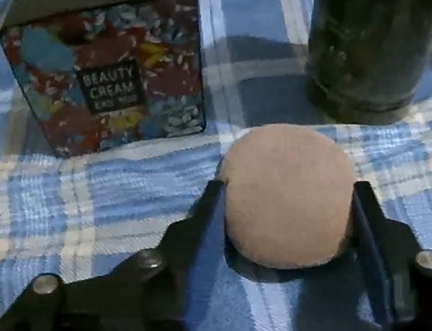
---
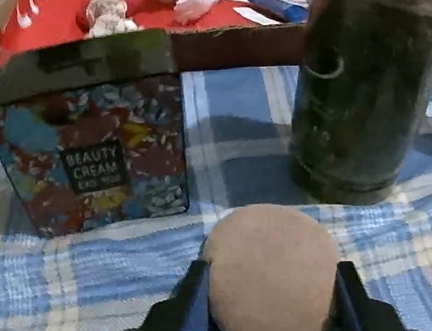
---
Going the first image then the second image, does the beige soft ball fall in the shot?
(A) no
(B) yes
B
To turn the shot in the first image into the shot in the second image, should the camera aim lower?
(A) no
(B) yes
A
